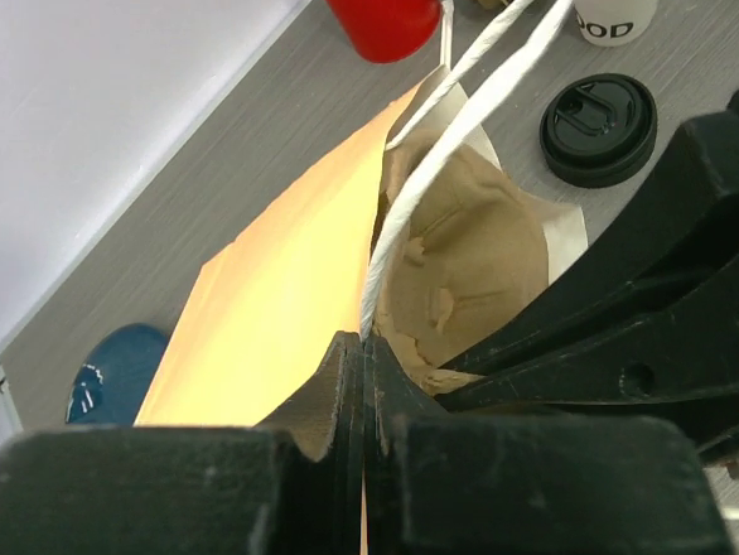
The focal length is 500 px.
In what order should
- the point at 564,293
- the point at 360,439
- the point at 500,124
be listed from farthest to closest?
the point at 500,124 → the point at 564,293 → the point at 360,439

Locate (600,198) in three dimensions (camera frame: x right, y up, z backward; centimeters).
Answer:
(19.5, 6.6, -41.5)

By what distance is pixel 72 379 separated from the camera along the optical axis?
605mm

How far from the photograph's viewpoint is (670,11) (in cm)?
43.7

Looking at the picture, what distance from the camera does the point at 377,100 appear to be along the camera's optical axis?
54.0 cm

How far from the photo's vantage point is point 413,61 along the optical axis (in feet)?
1.76

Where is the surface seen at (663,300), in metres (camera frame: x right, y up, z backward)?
(0.074, -0.006, -0.122)

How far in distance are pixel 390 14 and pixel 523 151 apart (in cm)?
19.4

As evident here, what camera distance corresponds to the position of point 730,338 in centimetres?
9.2

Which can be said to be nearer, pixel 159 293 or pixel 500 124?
pixel 500 124

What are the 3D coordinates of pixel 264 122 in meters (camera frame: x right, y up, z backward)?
(-0.127, 0.186, -0.598)

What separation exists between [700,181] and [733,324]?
29 millimetres

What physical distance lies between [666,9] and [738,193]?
45.4 cm

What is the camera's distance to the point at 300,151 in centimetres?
56.2

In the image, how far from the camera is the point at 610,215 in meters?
0.41

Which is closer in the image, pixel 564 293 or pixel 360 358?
pixel 360 358

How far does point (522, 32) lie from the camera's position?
487mm

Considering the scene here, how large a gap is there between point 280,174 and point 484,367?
44.7cm

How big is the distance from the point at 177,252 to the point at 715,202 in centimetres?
58.2

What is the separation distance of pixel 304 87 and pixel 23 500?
609mm

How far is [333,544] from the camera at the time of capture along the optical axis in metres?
0.06

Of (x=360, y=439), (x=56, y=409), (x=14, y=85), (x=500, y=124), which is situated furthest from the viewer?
(x=56, y=409)

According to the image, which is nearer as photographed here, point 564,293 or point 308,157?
point 564,293
